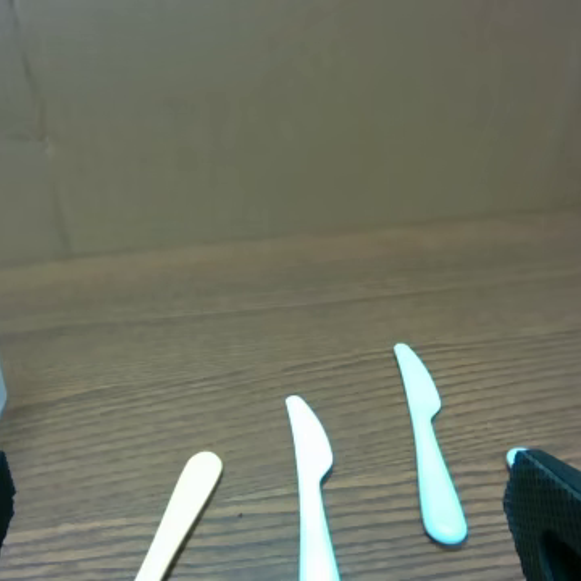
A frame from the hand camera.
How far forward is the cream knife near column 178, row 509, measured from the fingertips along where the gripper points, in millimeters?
146 millimeters.
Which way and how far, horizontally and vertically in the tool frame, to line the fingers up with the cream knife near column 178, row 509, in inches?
1.7 inches to the left, then 6.6 inches down.
